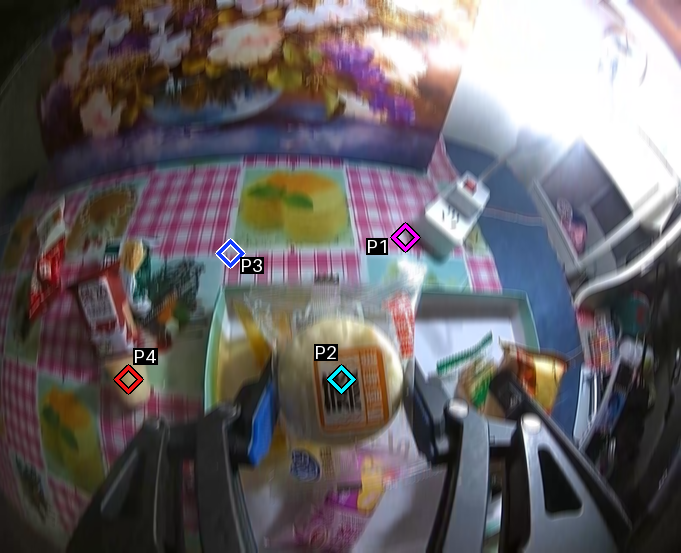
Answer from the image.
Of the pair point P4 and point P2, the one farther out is point P4.
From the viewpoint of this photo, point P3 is 0.220 m away.
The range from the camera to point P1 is 0.262 m.
